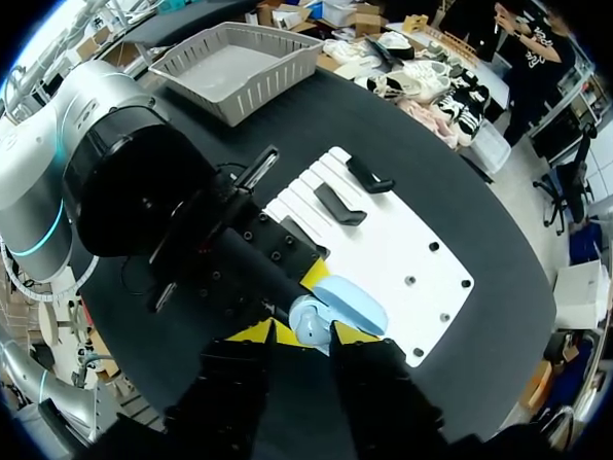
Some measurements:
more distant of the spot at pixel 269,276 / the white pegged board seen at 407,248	The white pegged board seen at 407,248
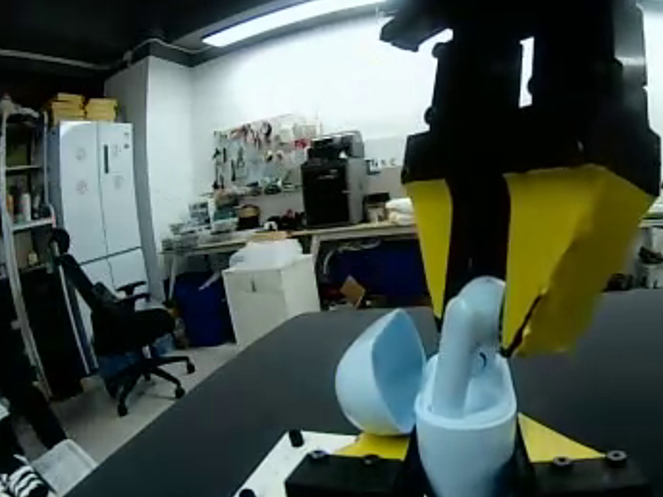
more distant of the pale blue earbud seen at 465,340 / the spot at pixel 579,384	The spot at pixel 579,384
